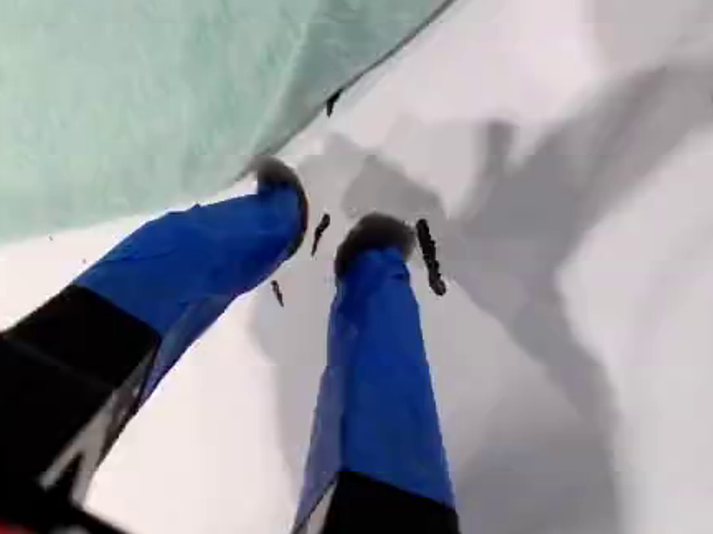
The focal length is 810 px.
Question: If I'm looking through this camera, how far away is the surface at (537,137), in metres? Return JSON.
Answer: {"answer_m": 0.168}

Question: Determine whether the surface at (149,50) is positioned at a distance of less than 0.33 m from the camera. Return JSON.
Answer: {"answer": true}

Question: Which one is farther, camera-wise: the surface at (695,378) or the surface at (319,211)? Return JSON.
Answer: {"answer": "surface at (319,211)"}

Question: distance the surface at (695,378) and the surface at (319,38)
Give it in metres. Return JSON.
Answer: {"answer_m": 0.100}

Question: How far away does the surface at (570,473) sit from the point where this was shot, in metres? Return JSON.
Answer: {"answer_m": 0.177}

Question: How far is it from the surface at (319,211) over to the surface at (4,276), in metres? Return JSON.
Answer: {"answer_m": 0.113}

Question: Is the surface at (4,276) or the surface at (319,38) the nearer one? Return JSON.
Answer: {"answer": "surface at (319,38)"}

